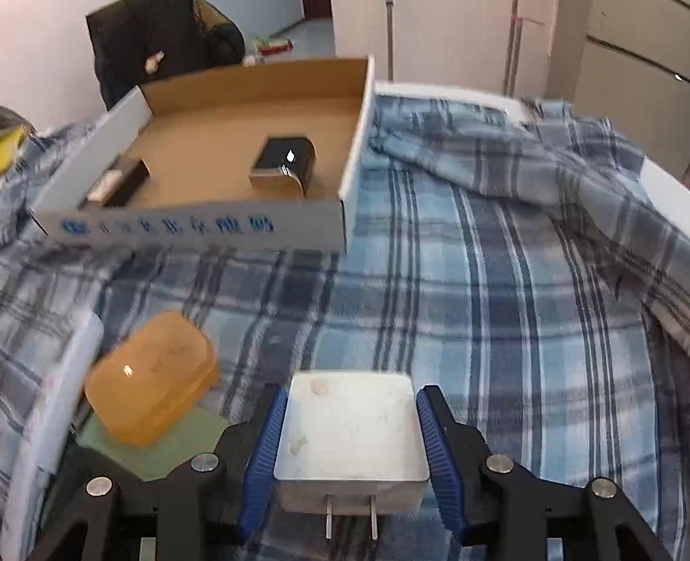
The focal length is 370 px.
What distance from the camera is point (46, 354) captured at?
165 mm

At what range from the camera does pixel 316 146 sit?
10.03 inches

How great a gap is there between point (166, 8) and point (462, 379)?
1.542 m

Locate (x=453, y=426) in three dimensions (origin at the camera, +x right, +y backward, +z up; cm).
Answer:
(3.0, -9.1, -3.9)

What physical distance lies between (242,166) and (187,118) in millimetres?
123

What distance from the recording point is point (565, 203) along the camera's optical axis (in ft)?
0.584

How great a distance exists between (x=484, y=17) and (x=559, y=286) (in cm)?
147.2

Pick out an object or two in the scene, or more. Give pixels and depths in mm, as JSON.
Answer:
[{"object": "white plug adapter", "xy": [352, 432], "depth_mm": 103}]

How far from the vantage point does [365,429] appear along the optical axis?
0.339 feet

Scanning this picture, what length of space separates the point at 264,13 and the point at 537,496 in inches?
150.15

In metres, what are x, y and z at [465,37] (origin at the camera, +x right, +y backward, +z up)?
(0.487, -1.196, 1.000)

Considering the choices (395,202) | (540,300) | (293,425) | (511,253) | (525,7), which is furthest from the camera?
(525,7)

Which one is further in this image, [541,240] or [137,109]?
[137,109]

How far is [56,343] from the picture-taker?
159mm

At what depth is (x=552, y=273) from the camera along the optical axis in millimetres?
177

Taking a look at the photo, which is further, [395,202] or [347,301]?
[395,202]

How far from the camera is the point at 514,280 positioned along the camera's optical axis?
17.7cm

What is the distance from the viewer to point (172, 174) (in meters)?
0.255
